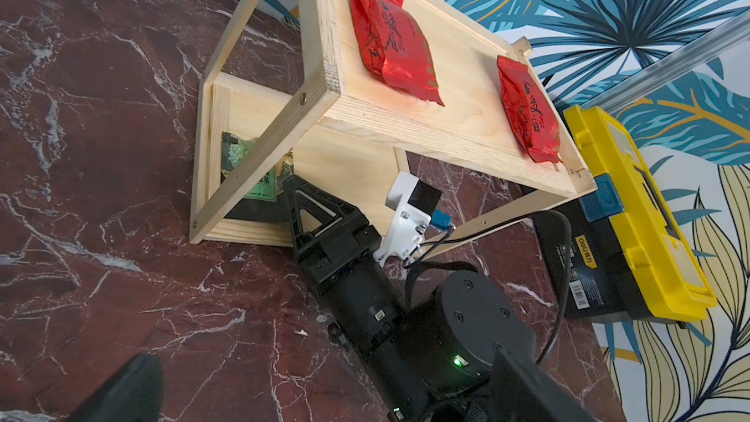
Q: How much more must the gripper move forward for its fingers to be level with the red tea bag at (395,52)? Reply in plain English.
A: Counting only the direction the gripper points, the red tea bag at (395,52) is ahead of the jaw tips by 182mm.
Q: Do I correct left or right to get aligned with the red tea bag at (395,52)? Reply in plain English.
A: Horizontally, the red tea bag at (395,52) is offset from the gripper to the right.
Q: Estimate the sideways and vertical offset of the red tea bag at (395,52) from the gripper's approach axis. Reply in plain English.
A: Aligning the claw with the red tea bag at (395,52) in gripper coordinates takes 45mm to the right and 35mm up.
